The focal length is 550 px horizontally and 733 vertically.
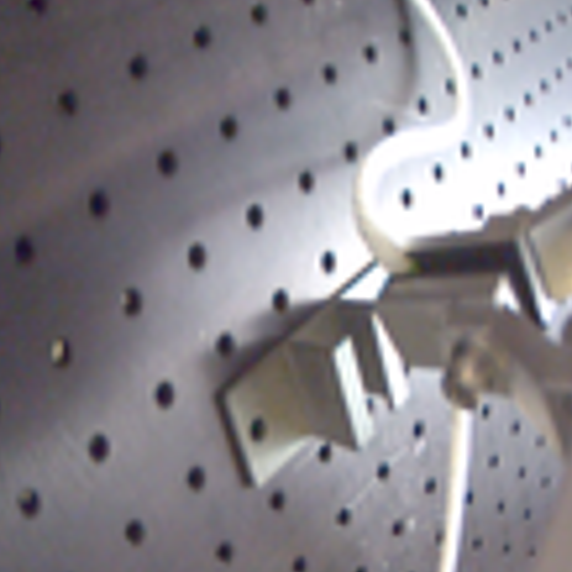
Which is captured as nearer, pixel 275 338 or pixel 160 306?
pixel 160 306

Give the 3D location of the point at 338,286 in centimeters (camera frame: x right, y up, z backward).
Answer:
(2.0, 0.0, -21.0)

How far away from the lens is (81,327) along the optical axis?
152 mm

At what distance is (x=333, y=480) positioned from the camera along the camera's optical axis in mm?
210

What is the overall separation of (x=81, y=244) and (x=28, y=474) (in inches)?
2.07

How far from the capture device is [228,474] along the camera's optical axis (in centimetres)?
18.2

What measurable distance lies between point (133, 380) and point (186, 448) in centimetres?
2.5

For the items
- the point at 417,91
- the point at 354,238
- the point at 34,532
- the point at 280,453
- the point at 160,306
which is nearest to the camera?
the point at 34,532

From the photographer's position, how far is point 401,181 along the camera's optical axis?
229 mm

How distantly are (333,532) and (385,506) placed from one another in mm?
30

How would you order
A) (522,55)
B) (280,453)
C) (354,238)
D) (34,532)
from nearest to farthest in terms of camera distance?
(34,532), (280,453), (354,238), (522,55)

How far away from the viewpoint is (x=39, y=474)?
0.14m

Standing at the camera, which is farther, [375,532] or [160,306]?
[375,532]

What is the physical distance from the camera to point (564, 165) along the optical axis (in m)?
0.32

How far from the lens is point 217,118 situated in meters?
0.18

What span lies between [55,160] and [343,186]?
0.356 feet

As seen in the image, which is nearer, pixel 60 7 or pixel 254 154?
pixel 60 7

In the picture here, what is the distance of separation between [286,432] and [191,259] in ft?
0.18

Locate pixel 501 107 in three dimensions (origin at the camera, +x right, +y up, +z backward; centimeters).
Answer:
(11.6, 7.3, -27.7)

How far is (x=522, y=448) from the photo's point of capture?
297 mm

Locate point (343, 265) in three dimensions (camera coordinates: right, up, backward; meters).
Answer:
(0.022, 0.006, -0.211)

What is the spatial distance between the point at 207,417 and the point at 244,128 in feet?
0.24

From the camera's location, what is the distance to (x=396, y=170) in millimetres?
227
